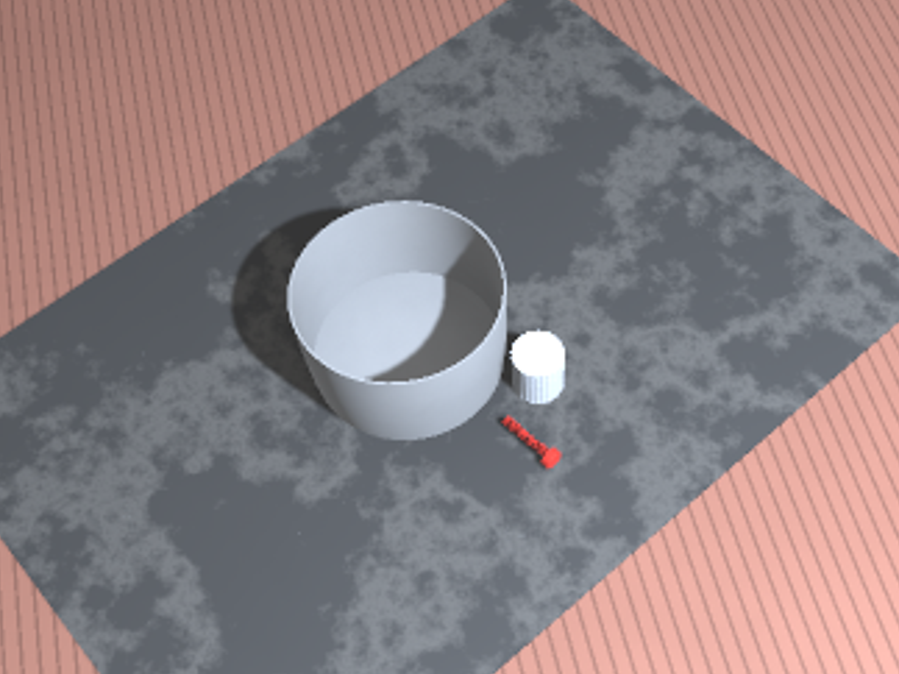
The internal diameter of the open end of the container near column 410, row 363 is 11.4 cm.
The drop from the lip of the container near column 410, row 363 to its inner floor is 6.4 cm.
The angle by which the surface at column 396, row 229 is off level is 89 deg.
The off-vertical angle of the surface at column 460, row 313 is 90 deg.
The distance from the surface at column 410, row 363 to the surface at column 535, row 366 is 7.8 cm.
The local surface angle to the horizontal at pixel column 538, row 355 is 0 deg.
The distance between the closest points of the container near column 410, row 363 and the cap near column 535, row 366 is 0.5 cm.
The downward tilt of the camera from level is 58 deg.
